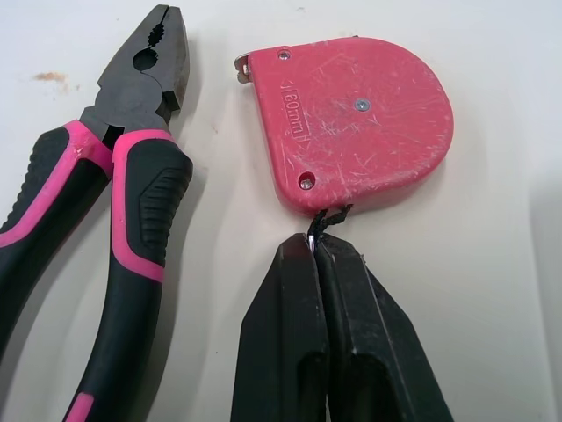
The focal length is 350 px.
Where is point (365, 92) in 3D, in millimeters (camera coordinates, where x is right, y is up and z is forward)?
(25, 36, 104)

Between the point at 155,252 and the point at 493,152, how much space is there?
0.363 feet

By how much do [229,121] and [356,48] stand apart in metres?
0.049

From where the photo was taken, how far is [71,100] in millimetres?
129

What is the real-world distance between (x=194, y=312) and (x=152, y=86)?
0.073 meters

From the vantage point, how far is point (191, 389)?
90mm

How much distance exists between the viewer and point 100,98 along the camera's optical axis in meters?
0.109

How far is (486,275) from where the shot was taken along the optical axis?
0.326ft

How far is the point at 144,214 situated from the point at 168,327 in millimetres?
32

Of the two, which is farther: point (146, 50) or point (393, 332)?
point (146, 50)

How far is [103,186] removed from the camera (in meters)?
0.104

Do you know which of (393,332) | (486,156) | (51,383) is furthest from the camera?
(486,156)

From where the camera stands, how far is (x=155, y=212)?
0.093 m

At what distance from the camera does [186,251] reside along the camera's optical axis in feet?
0.344

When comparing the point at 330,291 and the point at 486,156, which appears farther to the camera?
the point at 486,156

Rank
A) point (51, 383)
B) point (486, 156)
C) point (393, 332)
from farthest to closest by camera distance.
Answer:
point (486, 156)
point (51, 383)
point (393, 332)

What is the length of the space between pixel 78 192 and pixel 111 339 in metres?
0.043

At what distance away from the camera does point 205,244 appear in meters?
0.106

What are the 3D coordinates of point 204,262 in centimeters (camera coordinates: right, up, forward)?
(-2.4, -1.5, 10.3)

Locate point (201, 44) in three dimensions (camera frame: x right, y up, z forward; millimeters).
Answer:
(-33, 67, 137)

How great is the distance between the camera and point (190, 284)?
101 millimetres

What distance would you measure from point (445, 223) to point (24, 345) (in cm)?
12.5

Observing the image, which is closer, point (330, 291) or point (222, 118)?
point (330, 291)
